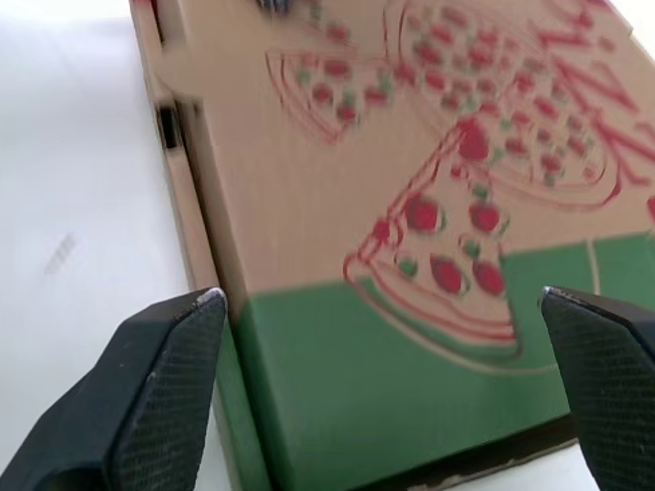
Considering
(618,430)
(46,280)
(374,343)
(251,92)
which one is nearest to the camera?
(618,430)

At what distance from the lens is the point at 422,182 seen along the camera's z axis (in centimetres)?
14.2

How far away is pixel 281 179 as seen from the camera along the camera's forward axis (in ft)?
0.411

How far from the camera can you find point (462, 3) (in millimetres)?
203

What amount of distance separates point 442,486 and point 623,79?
0.632 feet

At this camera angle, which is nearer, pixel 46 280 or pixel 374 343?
pixel 374 343

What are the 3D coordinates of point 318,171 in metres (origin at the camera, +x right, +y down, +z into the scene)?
(-0.002, -0.018, 0.131)

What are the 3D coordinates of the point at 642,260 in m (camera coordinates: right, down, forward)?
(0.098, 0.005, 0.159)

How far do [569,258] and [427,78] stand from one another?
0.072 m

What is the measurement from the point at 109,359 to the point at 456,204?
99 mm

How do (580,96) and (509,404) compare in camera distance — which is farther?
(580,96)

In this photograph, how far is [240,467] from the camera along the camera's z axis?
4.03 inches

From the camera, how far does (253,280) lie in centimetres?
10.8

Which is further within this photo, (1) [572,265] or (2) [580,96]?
(2) [580,96]

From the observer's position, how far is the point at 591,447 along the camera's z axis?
8.5 centimetres

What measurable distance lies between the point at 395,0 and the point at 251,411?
151mm

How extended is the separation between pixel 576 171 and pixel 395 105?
6.7cm

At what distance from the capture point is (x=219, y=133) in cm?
12.7

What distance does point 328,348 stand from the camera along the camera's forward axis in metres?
0.105

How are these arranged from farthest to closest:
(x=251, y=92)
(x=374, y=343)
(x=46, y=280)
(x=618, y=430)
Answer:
(x=46, y=280), (x=251, y=92), (x=374, y=343), (x=618, y=430)

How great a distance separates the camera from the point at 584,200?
16.5 centimetres

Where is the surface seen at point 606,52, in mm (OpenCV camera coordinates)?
(122, -85, 225)

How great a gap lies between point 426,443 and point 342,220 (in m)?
0.053
